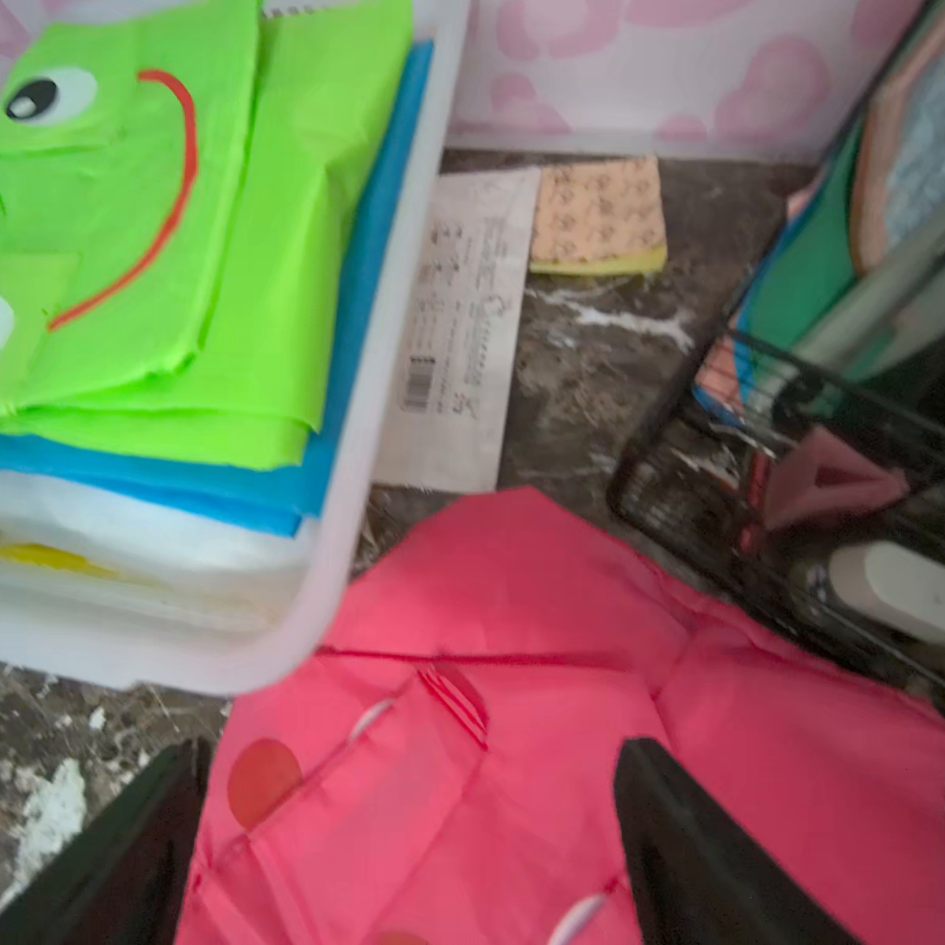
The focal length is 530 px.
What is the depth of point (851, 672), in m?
0.219
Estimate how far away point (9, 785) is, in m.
0.270
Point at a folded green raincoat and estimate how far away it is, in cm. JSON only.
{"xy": [156, 271], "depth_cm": 21.3}
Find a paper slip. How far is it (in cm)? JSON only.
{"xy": [458, 327], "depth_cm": 30.9}
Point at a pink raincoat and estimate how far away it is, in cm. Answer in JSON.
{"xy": [550, 654], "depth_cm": 22.5}
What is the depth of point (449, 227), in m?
0.337
